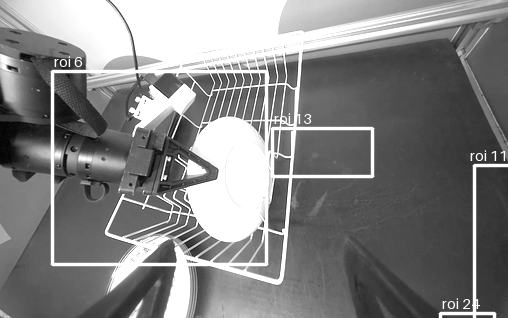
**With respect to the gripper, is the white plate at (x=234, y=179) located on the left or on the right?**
Left.

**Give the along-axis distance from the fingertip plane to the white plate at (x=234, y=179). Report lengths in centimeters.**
16.9 cm.

